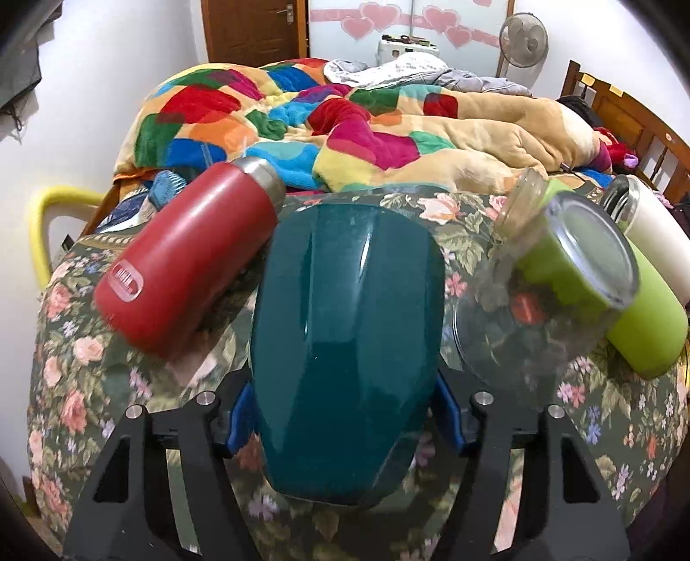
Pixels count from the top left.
Please compute the straight-line distance between the surface at (320,300) and the surface at (534,404). I need it in inches.
5.1 inches.
depth from camera for the surface at (534,109)
I need it in inches.
15.2 inches.
which of the surface at (320,300) and the surface at (534,404) does the camera see from farther away
The surface at (534,404).
